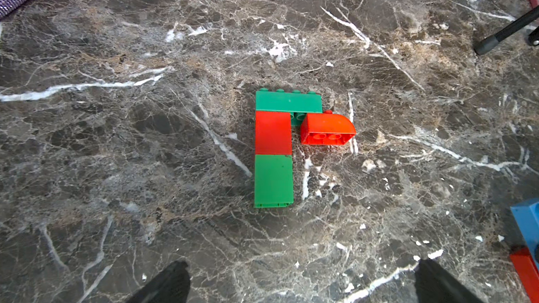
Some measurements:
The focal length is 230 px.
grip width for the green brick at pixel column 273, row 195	3.1 centimeters
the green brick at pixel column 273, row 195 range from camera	18.8 centimeters
